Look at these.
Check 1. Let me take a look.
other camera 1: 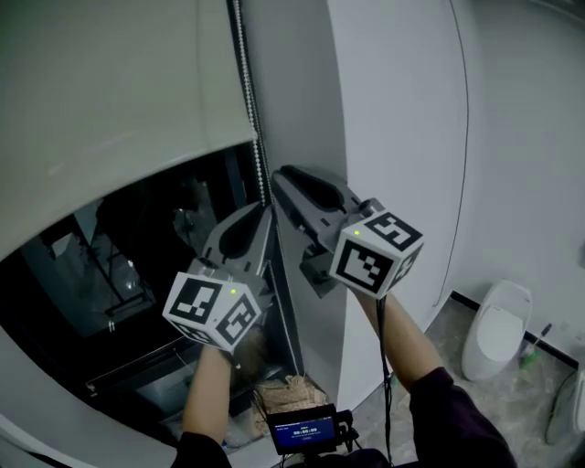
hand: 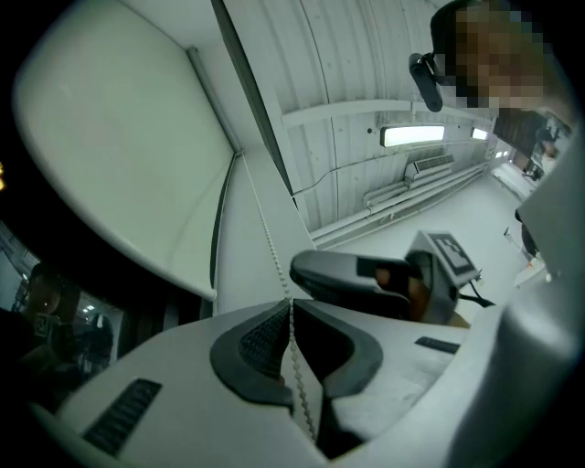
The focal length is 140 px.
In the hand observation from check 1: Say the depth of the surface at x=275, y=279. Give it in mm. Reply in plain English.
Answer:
The surface at x=275, y=279 appears at a camera distance of 250 mm.
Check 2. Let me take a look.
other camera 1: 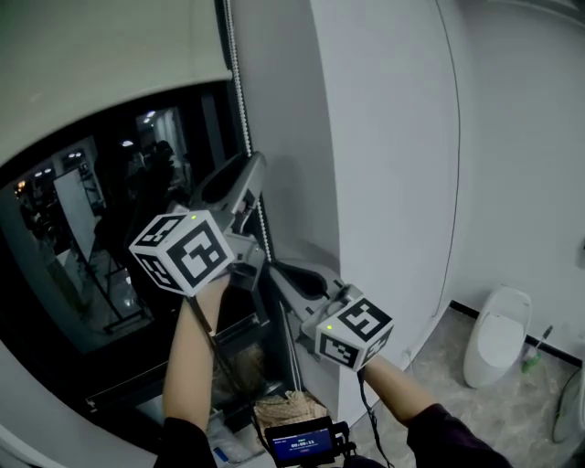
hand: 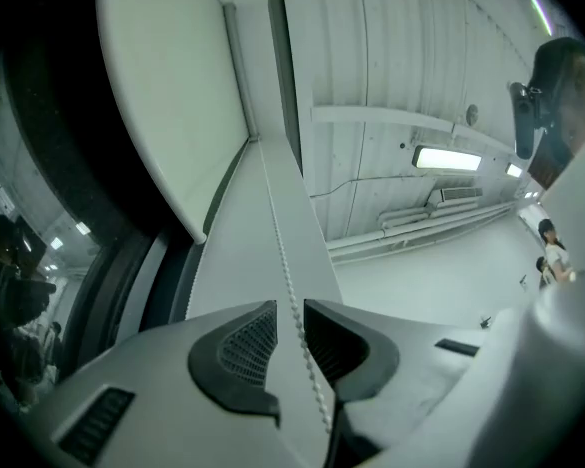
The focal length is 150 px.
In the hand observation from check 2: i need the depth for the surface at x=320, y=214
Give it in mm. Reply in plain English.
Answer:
Along the camera's viewing axis, the surface at x=320, y=214 is 1890 mm out.
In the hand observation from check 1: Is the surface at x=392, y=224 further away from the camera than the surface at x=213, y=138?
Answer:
yep
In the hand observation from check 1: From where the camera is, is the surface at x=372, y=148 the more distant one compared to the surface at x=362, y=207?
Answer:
nope
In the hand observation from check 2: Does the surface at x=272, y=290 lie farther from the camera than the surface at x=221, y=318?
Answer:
yep
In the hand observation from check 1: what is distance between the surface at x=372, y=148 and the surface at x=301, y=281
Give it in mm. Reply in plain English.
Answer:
Between the surface at x=372, y=148 and the surface at x=301, y=281, the distance is 2036 mm.
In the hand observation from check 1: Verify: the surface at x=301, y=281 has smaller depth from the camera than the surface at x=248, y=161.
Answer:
yep
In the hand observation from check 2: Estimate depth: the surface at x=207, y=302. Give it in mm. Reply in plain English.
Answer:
The image puts the surface at x=207, y=302 at a depth of 209 mm.
